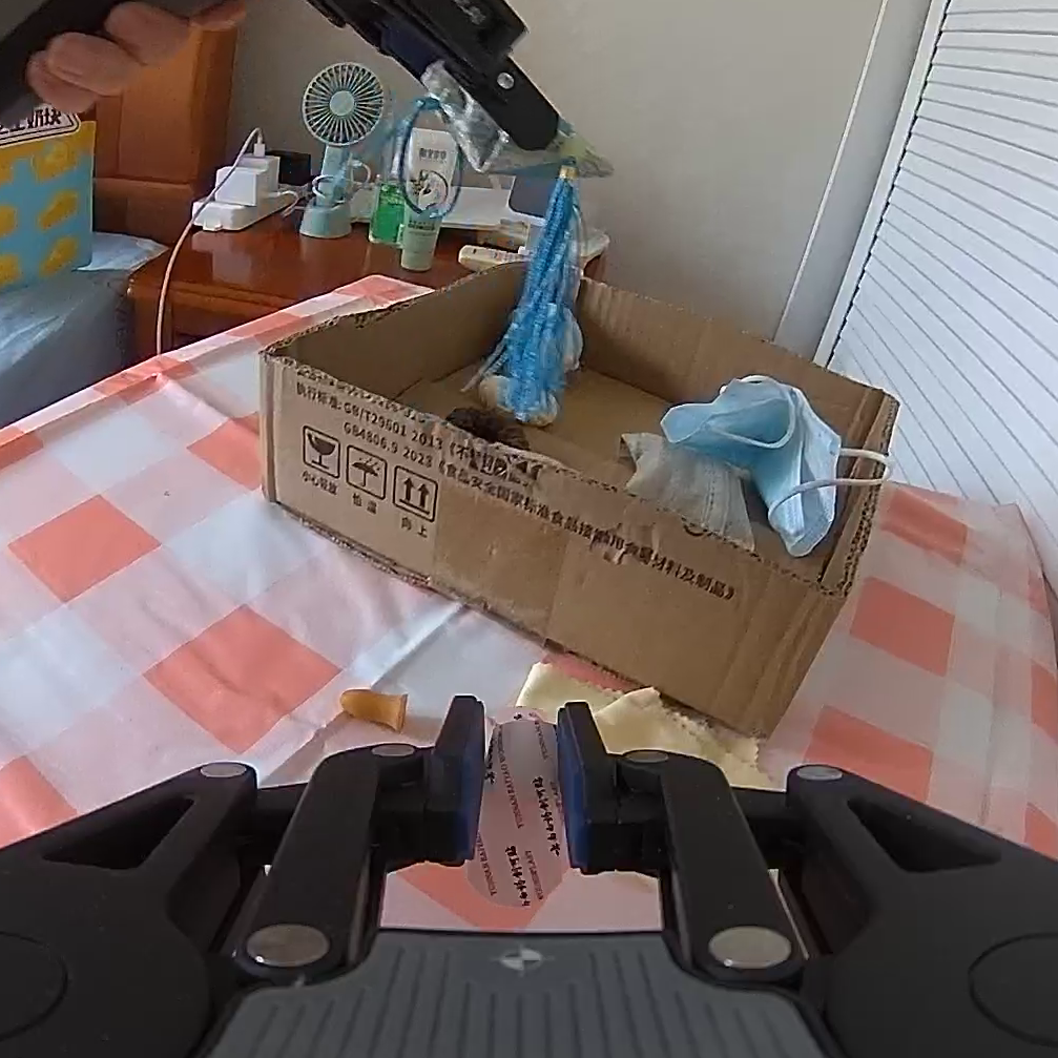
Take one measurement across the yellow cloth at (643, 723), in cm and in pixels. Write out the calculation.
Real size ≈ 9.6 cm
Endpoints: (521, 690), (758, 755)
Size in the image = √((758 − 521)² + (755 − 690)²) = 246 px
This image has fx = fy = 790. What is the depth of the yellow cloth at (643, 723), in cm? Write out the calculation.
Distance from the camera = focal length × real size / size in the image = 790 × 9.6 / 246 = 30.8 cm
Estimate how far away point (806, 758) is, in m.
0.289
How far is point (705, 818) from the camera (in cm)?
8.0
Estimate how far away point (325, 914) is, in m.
0.060
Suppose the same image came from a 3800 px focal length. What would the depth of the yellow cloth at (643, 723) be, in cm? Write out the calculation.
Distance from the camera = focal length × real size / size in the image = 3800 × 9.6 / 246 = 148.3 cm
